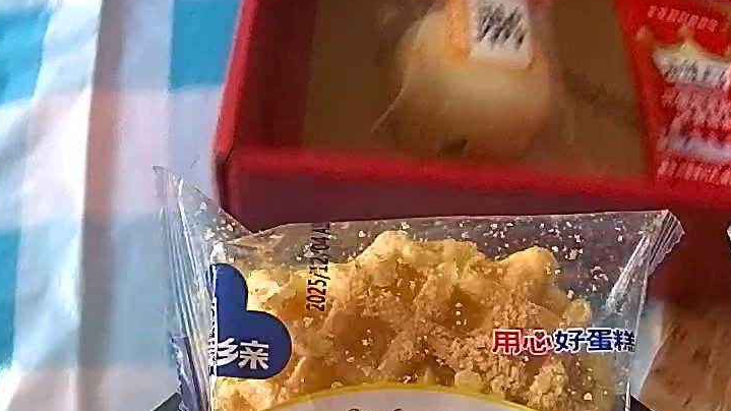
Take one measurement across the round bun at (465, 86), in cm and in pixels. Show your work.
Physical size ≈ 5.4 cm
Endpoints: (399, 79), (554, 96)
Apparent size = √((554 - 399)² + (96 - 79)²) = 156 px
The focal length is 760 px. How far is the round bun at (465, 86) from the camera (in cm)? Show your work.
Distance = focal length × physical size / apparent size = 760 × 5.4 / 156 = 26.3 cm
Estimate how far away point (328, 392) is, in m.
0.117
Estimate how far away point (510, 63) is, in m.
0.255
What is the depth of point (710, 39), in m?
0.329
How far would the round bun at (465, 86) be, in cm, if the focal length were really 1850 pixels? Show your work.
Distance = focal length × physical size / apparent size = 1850 × 5.4 / 156 = 64.0 cm
